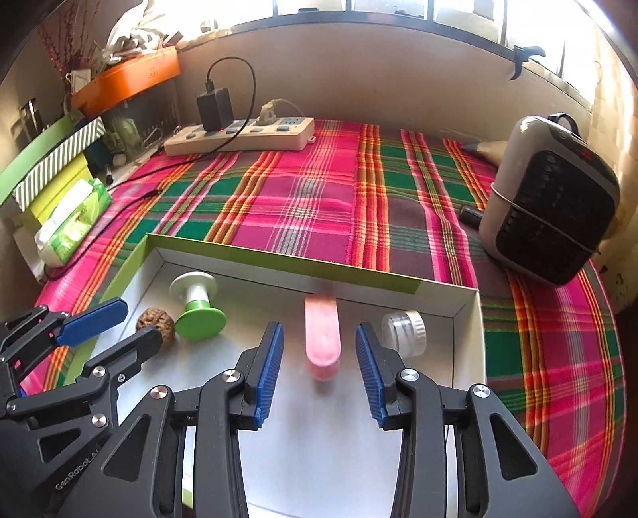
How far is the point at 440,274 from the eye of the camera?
17.4 cm

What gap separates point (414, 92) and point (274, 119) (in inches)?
9.76

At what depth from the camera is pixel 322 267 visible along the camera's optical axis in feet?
0.460

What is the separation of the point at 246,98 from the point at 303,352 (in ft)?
1.612

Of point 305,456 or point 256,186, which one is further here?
point 256,186

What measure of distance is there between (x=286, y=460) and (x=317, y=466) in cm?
1.7

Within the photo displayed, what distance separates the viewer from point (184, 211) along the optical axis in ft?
0.761

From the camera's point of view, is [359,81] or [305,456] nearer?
[305,456]

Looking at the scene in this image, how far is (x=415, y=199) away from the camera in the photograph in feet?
0.763

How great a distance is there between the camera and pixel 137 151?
1.201 feet

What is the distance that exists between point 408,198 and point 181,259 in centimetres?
21.7

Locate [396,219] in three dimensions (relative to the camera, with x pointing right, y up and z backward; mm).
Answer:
(72, 44, -212)

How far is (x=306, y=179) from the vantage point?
25.4 cm

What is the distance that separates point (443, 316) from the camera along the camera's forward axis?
148 millimetres

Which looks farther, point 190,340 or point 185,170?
point 185,170

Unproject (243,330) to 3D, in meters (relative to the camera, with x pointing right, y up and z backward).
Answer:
(-0.048, -0.040, -0.150)

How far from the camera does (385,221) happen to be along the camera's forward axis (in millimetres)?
211

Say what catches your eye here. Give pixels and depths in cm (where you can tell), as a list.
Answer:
- white power strip (239, 137): 30.1 cm
- grey fan heater (550, 199)
- brown walnut (156, 321): 13.0 cm
- pink tube (322, 338): 12.1 cm
- white lid (403, 332): 11.9 cm
- tissue pack (74, 220)
